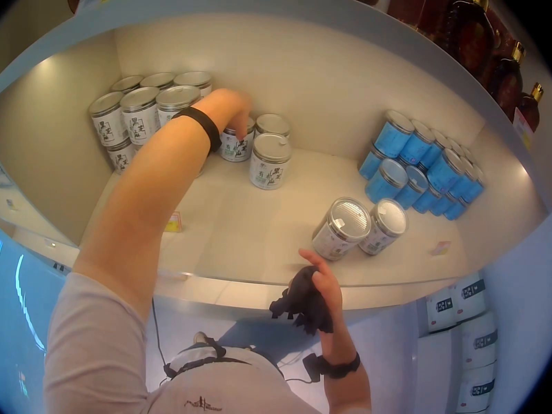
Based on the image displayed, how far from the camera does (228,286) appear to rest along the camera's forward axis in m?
0.672

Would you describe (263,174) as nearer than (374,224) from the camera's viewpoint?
No

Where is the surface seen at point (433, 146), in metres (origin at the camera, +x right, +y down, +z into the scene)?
(0.439, -0.169, 0.450)

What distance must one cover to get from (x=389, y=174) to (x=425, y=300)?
184.4 cm

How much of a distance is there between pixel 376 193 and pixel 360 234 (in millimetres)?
204

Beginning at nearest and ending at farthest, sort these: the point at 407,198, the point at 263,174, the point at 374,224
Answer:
the point at 374,224 → the point at 263,174 → the point at 407,198

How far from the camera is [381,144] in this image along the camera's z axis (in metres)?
0.470

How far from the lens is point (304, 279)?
0.314 m

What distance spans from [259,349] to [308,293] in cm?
133.1

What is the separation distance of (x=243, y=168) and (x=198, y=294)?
0.430 m

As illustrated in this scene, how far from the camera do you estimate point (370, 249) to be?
0.413 metres

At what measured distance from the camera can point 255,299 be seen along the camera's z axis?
2.274ft

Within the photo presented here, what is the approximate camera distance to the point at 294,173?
516 millimetres

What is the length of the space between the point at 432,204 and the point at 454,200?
0.095m

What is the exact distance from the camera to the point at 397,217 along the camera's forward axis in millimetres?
372

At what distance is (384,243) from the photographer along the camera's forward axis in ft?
1.265

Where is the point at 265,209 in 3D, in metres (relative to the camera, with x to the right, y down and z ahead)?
(-0.023, 0.005, 0.448)

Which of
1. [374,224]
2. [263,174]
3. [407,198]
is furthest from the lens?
[407,198]

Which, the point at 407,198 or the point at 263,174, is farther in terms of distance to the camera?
the point at 407,198

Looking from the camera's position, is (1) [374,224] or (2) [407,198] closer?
(1) [374,224]

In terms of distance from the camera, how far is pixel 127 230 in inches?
5.84

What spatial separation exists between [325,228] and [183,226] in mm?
270

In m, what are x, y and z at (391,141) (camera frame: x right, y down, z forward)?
(0.286, -0.161, 0.449)
